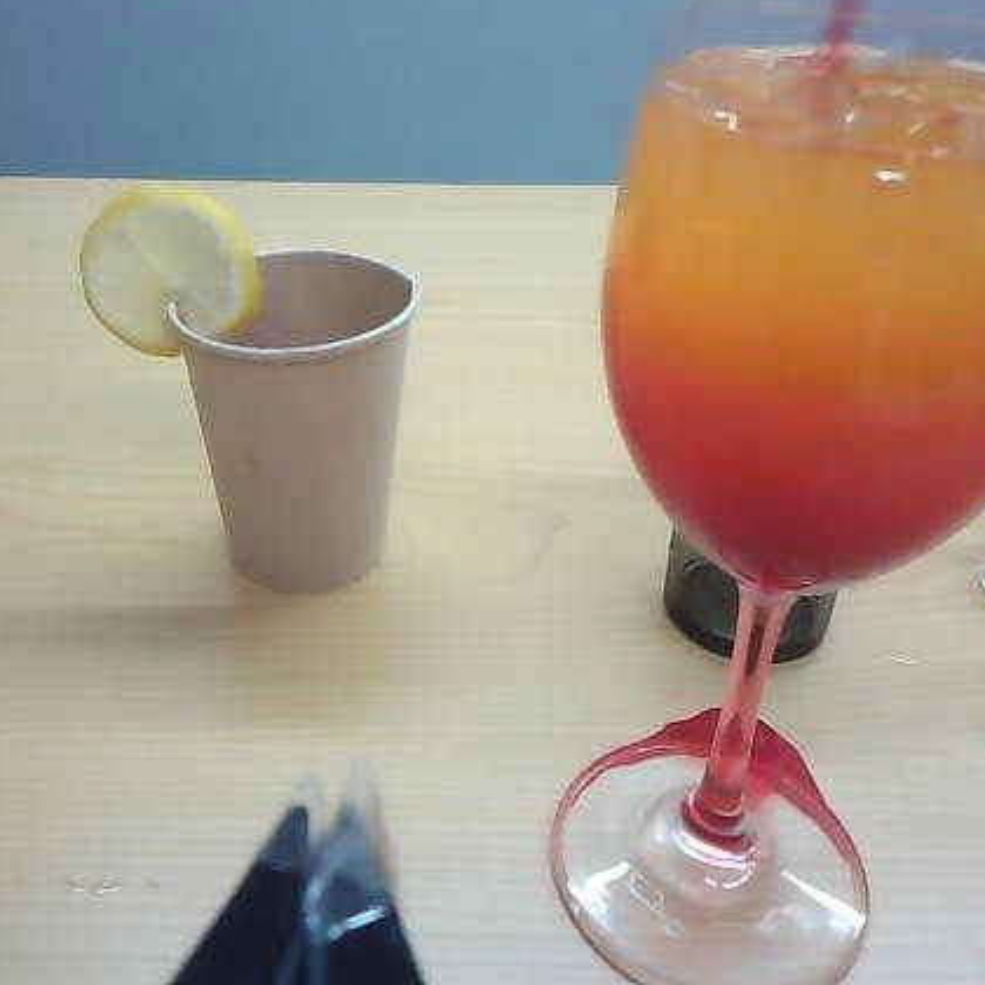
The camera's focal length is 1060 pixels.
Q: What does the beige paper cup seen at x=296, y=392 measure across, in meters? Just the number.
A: 0.060
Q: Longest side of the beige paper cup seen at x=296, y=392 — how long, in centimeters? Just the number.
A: 11.0
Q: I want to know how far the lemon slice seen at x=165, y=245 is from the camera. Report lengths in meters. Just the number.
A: 0.316
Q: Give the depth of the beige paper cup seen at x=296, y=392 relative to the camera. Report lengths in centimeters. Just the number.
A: 29.9
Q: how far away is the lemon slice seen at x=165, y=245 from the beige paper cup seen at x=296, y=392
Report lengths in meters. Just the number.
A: 0.063
